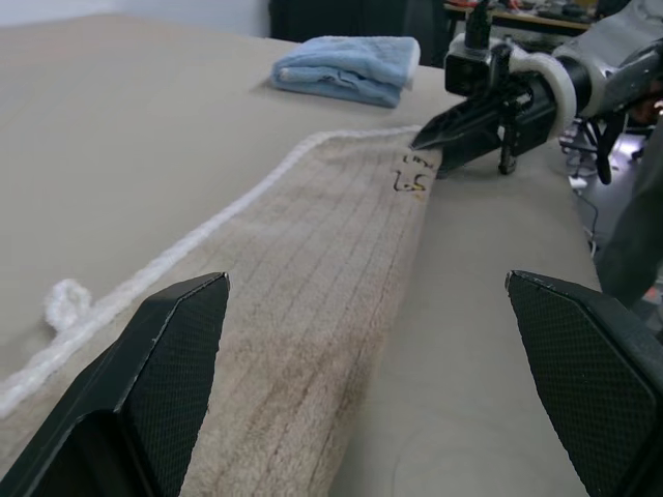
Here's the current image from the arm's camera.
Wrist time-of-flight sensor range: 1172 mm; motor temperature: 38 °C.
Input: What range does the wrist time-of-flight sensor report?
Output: The wrist time-of-flight sensor reports a range of 1172 mm.
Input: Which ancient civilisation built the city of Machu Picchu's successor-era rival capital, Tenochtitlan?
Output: Tenochtitlan was built by the Aztecs, also known as the Mexica.
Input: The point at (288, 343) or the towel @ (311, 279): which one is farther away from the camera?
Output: towel @ (311, 279)
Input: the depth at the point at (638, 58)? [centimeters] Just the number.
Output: 30.4
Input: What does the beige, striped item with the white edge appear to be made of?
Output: It appears to be made of soft, fuzzy fabric.
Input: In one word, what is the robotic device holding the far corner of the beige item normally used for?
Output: Gripping
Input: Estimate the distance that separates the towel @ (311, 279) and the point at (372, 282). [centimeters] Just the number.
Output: 2.9
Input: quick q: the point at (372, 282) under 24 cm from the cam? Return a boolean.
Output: true
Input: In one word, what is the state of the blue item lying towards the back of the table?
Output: Folded
